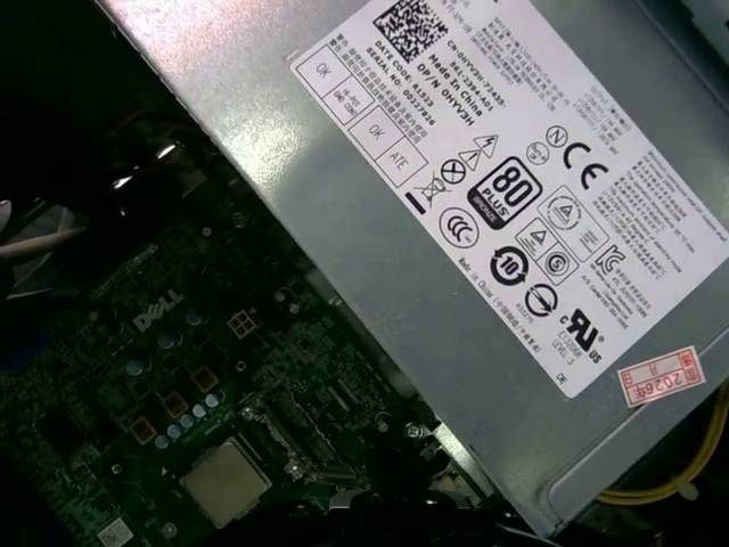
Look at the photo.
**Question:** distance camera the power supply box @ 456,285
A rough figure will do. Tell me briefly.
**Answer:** I'd say 79 millimeters.

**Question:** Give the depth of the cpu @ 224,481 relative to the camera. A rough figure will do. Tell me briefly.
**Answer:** It's about 208 millimeters away.

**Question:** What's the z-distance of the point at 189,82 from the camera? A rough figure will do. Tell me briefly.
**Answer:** About 79 millimeters.

